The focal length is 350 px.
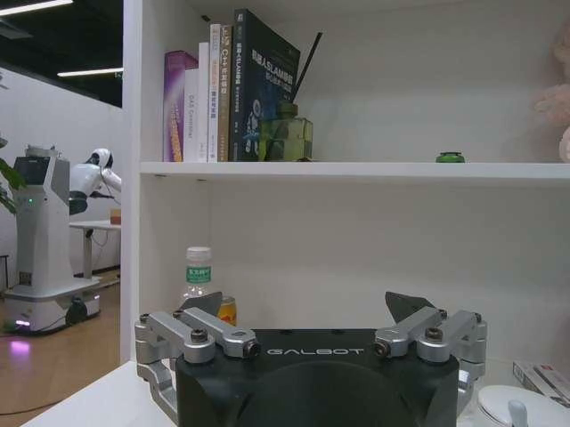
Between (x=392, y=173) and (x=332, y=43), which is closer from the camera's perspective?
(x=392, y=173)

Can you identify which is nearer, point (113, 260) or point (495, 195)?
point (495, 195)

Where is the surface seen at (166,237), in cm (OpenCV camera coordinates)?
(-22.7, 3.8, 66.6)

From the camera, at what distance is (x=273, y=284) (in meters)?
0.783

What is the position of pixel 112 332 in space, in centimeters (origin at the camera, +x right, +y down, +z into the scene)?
(-130.3, 87.2, 262.9)

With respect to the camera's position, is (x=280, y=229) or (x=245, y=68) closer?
(x=245, y=68)

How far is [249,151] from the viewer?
2.023 ft

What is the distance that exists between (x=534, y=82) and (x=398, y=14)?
279mm

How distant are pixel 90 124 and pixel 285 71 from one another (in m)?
4.441

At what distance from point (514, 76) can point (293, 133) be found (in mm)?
413

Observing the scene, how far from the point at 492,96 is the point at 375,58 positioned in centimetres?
23.1

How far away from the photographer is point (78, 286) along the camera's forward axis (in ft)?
9.088

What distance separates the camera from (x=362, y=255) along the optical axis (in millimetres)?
723

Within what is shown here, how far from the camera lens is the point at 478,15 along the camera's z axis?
0.640m

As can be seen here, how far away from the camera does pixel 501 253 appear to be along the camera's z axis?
0.647 m

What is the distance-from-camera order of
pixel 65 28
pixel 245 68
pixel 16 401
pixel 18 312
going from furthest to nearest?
1. pixel 65 28
2. pixel 18 312
3. pixel 16 401
4. pixel 245 68

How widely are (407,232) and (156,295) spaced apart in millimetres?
496

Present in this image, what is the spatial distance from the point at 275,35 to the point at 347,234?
1.355 feet

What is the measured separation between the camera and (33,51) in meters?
6.751

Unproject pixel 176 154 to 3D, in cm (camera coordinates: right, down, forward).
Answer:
(-19.7, -11.4, 63.5)

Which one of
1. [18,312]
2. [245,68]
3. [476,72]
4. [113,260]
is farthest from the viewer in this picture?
[113,260]

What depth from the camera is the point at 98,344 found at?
2.393 metres

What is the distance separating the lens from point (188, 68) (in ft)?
2.063
